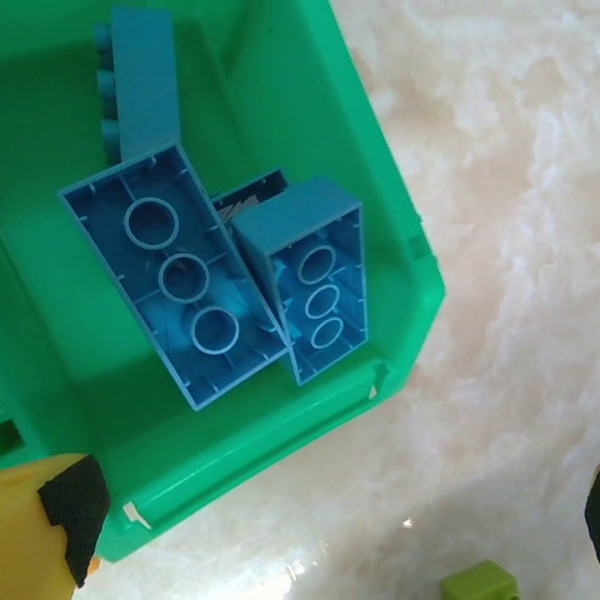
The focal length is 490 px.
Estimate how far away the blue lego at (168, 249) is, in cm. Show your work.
Physical span ≈ 6.3 cm
Opposite edges: (117, 166), (247, 376)
Span in pixels = √((247 - 117)² + (376 - 166)²) = 247 px
Distance = focal length · physical span / span in pixels = 490 · 6.3 / 247 = 12.5 cm
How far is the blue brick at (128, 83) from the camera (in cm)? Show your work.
Physical span ≈ 2.4 cm
Opposite edges: (99, 86), (176, 80)
Span in pixels = √((176 - 99)² + (86 - 80)²) = 77 px
Distance = focal length · physical span / span in pixels = 490 · 2.4 / 77 = 15.3 cm
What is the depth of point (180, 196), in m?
0.13
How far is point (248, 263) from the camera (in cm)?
13.8
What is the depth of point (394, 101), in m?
0.23
